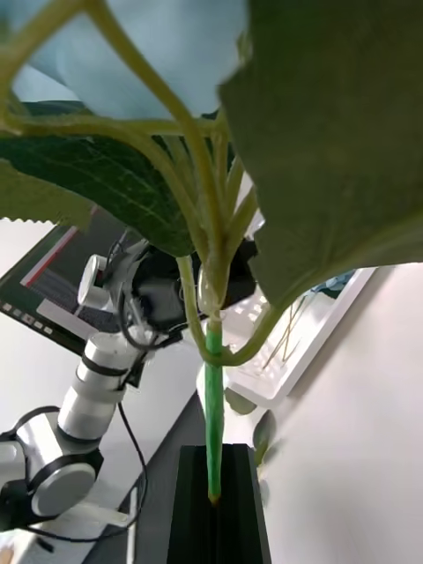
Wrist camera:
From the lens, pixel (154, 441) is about 109.5 inches away.
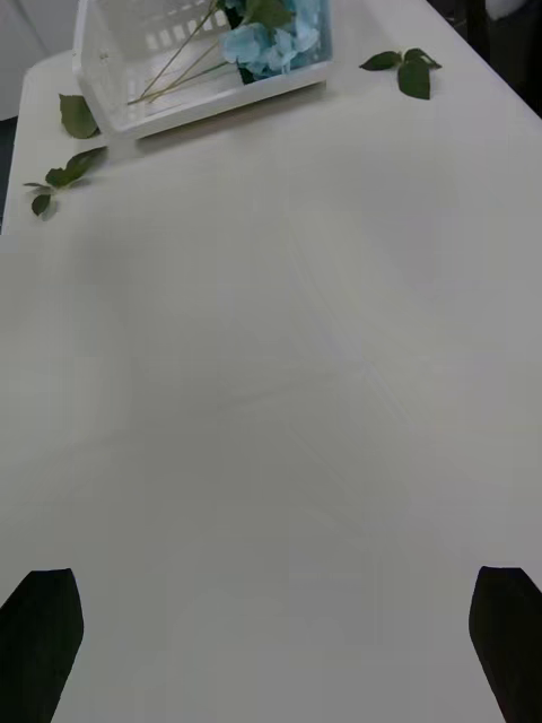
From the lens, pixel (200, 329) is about 18.9 inches away.
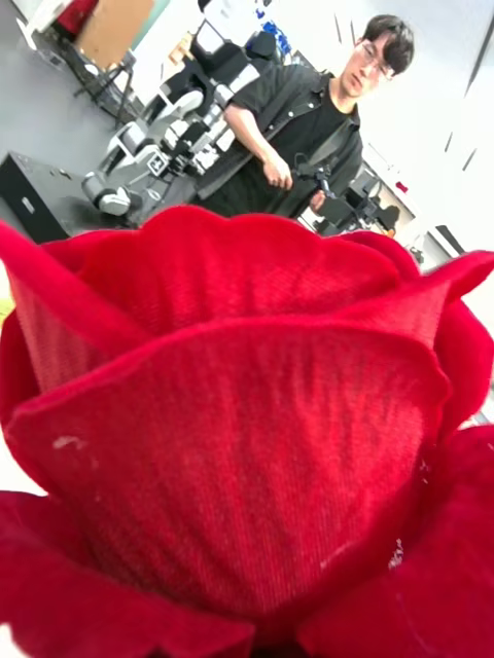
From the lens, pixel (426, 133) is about 172.1 inches away.
